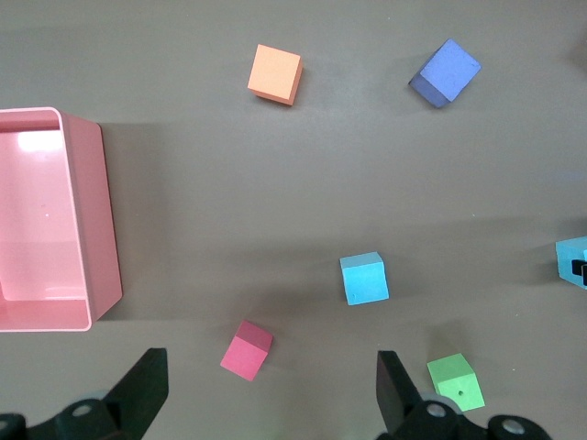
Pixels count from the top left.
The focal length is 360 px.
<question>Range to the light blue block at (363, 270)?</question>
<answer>52.8 cm.</answer>
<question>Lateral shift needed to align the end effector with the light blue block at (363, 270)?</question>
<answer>10.9 cm to the right.</answer>
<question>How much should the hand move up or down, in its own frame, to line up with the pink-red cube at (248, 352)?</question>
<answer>17.5 cm down.</answer>
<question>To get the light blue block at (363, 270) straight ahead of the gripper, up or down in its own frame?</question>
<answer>Down.</answer>
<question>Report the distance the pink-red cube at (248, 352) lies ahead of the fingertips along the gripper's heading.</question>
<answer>38.3 cm.</answer>
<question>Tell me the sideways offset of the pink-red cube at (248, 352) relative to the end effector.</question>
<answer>6.7 cm to the left.</answer>
